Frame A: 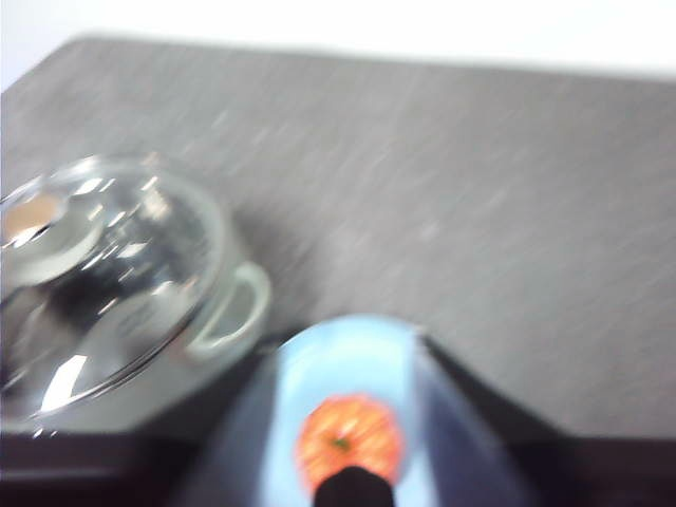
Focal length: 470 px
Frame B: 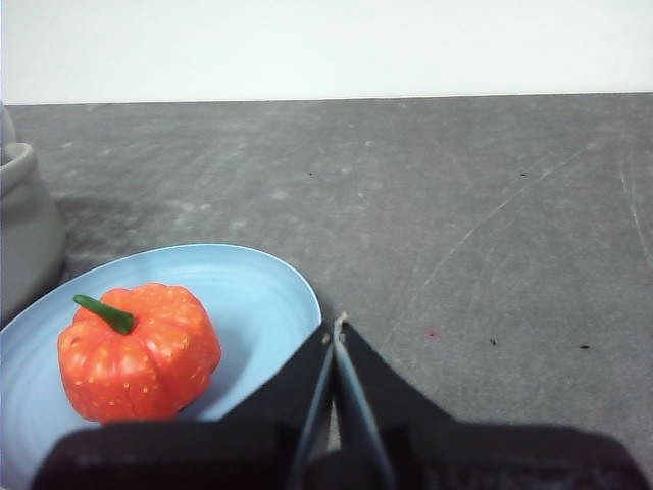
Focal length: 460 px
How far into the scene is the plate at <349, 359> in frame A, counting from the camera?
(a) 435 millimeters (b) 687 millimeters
a
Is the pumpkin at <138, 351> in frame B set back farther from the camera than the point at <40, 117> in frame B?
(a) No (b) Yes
a
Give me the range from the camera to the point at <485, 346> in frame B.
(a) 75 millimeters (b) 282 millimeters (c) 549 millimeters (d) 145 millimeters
b
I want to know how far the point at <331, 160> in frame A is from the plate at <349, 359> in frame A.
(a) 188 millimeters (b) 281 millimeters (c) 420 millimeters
b
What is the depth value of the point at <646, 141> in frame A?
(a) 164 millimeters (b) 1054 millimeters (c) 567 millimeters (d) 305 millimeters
c
